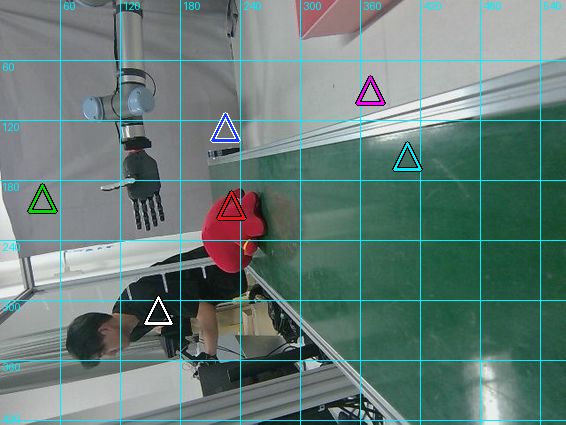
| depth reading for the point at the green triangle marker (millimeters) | 1585 |
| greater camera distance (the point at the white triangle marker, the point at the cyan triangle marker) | point at the white triangle marker |
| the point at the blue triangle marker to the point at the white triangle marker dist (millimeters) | 892 |
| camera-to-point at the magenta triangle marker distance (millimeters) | 741 |
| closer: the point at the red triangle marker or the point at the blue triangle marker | point at the red triangle marker |
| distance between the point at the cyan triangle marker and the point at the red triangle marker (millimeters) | 587 |
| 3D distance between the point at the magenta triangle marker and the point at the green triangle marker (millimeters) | 1393 |
